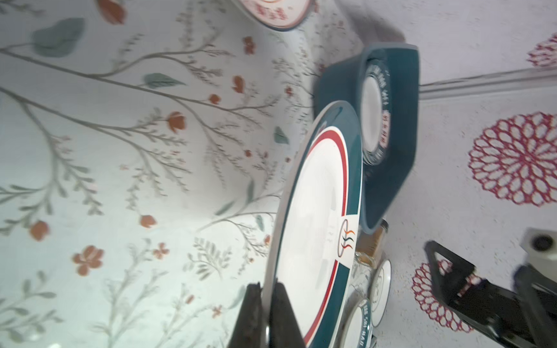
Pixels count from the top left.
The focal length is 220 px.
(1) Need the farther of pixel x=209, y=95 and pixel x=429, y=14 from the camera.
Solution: pixel x=429, y=14
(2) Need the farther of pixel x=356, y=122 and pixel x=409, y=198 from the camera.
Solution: pixel x=409, y=198
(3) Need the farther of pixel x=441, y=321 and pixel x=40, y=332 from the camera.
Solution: pixel x=441, y=321
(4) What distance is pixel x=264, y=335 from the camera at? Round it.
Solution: 3 inches
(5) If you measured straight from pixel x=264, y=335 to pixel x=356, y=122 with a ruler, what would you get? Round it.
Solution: 6 inches
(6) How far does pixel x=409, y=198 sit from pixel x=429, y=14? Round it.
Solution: 19 inches
